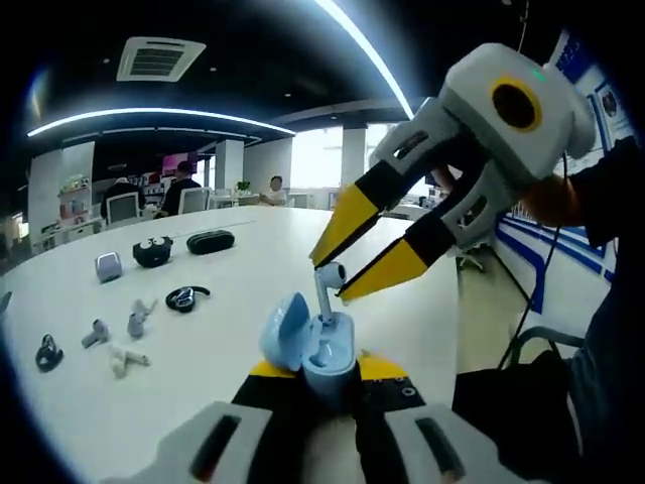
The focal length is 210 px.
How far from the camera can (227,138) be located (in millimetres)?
5256

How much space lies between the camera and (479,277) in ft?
6.687

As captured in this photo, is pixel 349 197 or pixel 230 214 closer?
pixel 349 197

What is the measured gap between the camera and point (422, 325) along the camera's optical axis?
0.160 m

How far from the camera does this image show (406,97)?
2726 millimetres

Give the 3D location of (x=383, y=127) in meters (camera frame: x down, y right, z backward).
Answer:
(-2.911, 1.292, -4.155)

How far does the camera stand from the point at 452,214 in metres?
0.098

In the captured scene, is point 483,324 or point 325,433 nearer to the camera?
point 325,433

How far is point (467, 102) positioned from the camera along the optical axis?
7.4 cm

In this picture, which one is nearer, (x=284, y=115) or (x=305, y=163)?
(x=284, y=115)

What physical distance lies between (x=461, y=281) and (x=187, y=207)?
2.898 meters

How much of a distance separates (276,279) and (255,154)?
6858mm

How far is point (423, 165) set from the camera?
10.4 centimetres

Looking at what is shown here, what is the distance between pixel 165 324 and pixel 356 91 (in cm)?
419.0

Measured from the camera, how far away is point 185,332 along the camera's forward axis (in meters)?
0.132

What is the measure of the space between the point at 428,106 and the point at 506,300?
2.234 meters

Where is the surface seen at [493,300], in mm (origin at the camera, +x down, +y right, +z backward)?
(439, 1554, -1509)

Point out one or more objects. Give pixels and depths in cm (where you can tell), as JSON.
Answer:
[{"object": "light blue earbud case", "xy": [320, 353], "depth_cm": 8.3}, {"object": "black ear-hook bud", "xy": [183, 298], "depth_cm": 16.3}, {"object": "black oval case", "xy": [211, 242], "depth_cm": 32.6}, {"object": "grey case", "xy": [107, 267]}, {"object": "white table", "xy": [242, 272], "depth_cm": 25.4}]
